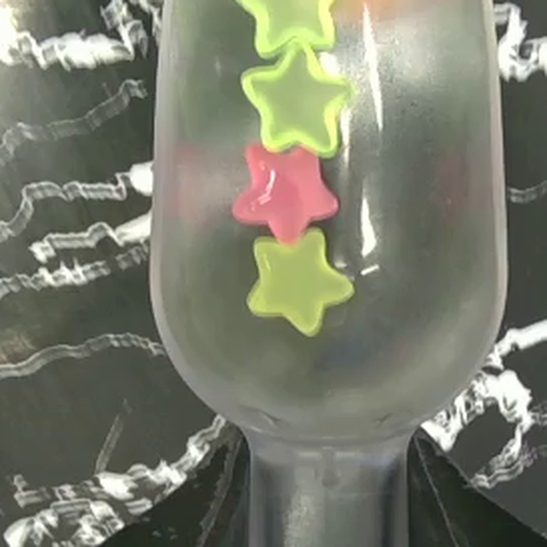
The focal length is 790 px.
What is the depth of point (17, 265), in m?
0.240
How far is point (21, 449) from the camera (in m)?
0.267
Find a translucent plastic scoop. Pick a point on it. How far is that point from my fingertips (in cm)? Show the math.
Where the fingertips would meet: at (329, 435), depth ≈ 14.9 cm
Translucent plastic scoop: at (327, 213), depth ≈ 11.6 cm
Forward = object depth - fingertip depth = 11.6 - 14.9 = -3.3 cm
Right of the fingertips ≈ 0.0 cm
Down from the fingertips ≈ -3.7 cm
Straight-line distance = sqrt(forward^2 + right^2 + down^2) = sqrt((-3.3)^2 + 0.0^2 + (-3.7)^2) = 5.0 cm
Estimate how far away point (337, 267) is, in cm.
11.6
